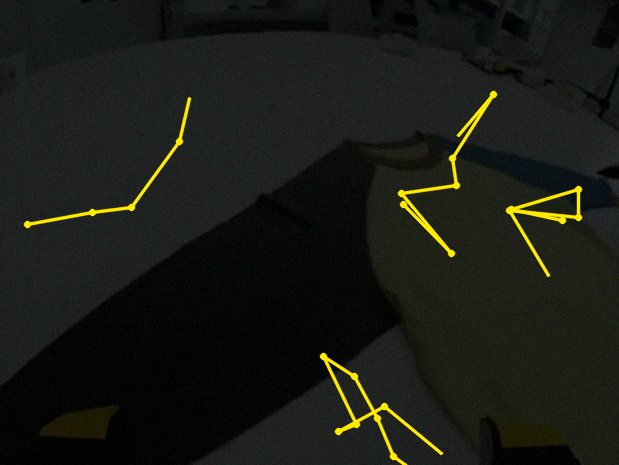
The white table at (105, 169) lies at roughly 12.0 inches from the camera.
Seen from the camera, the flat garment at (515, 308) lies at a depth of 9.3 inches.
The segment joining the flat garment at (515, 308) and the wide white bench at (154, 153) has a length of 14.4 inches.
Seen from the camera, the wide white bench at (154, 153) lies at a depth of 13.0 inches.
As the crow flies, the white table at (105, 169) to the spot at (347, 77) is 18.5 inches.
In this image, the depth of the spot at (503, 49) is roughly 120.5 inches.
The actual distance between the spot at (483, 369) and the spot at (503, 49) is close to 162.9 inches.
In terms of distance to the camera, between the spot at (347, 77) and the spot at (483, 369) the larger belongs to the spot at (347, 77).
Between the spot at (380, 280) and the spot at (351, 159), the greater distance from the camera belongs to the spot at (351, 159).
